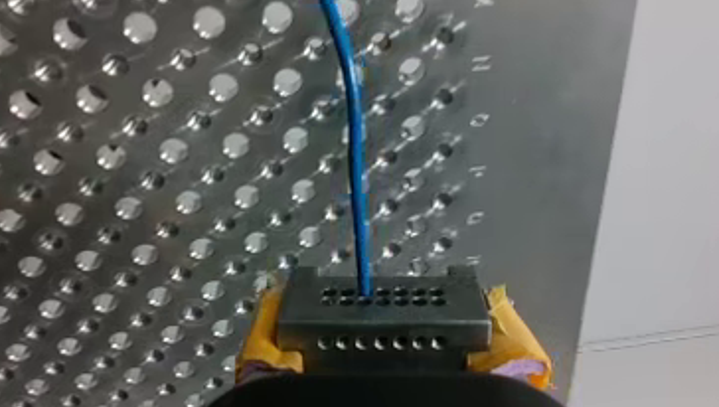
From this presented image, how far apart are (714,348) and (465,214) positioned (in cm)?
93.1

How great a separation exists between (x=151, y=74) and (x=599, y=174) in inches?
6.22

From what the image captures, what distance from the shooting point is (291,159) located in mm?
204

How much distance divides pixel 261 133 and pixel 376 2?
0.181 feet

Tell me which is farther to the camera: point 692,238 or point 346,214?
point 692,238

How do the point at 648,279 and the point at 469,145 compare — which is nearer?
the point at 469,145

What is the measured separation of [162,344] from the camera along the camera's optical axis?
0.240 meters

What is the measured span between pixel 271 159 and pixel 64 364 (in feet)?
0.412

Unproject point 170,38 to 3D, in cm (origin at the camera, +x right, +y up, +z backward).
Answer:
(-5.6, 4.9, -18.0)

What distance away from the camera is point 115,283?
0.732ft

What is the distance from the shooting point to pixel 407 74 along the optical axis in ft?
0.630

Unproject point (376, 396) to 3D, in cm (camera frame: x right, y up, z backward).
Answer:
(0.2, -2.5, -7.6)

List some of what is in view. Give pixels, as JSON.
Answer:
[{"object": "cable", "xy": [356, 168]}]

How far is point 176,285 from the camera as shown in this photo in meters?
0.226

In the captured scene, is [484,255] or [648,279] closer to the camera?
[484,255]

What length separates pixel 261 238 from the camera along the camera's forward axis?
219 millimetres

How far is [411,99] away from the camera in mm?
197

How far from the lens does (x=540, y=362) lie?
11.3 centimetres
